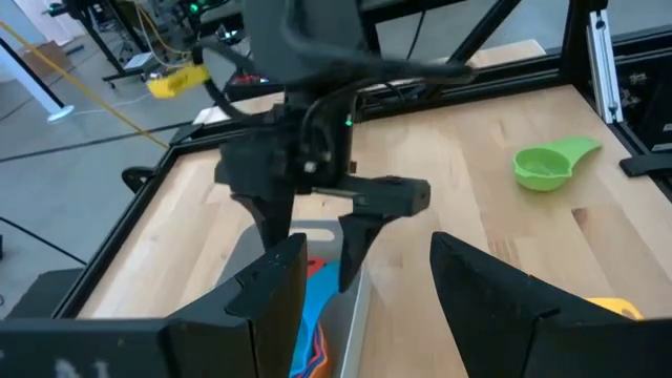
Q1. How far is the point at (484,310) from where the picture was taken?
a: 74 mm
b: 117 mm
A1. a

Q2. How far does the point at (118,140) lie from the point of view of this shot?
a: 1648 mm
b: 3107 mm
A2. b

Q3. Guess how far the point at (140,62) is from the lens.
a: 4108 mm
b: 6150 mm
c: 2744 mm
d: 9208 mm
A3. a

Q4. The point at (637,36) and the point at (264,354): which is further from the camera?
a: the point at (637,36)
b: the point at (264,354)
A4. a

